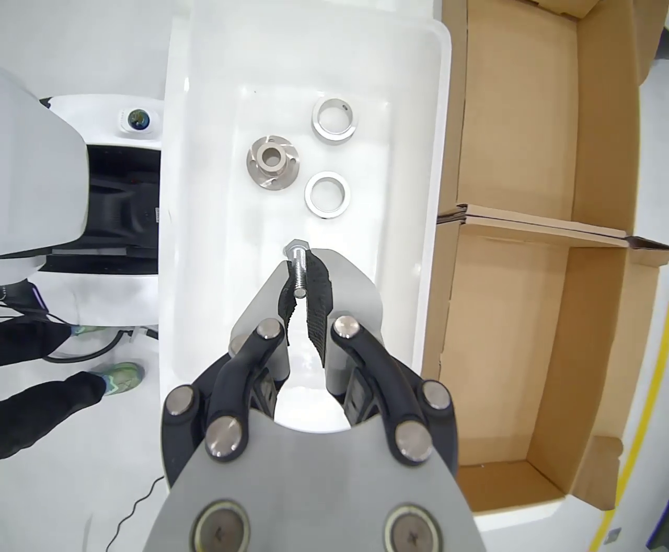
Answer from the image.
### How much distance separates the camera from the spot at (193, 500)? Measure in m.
~0.050m

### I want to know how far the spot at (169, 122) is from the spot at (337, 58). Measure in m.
~0.196m

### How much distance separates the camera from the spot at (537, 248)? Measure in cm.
~30.2cm

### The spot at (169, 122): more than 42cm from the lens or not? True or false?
false

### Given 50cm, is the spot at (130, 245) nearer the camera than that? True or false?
false

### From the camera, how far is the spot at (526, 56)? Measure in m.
~0.277m

